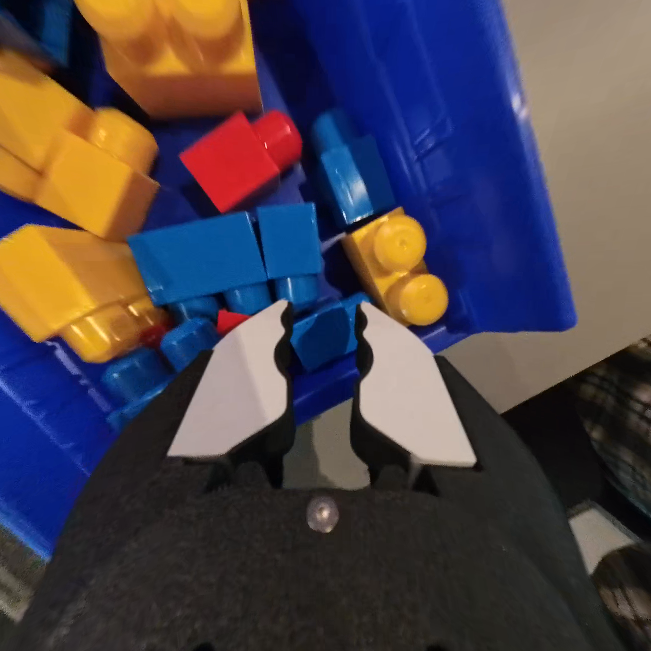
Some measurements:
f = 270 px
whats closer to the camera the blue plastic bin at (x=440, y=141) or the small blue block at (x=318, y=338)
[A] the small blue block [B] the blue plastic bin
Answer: [B]
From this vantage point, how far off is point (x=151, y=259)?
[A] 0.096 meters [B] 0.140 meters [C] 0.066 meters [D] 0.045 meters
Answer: [B]
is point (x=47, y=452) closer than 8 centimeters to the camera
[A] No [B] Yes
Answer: [A]
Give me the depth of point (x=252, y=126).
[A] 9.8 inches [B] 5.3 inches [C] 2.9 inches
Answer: [B]
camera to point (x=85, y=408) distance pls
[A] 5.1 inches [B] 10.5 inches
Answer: [A]
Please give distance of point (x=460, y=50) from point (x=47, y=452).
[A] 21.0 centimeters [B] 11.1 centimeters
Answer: [A]
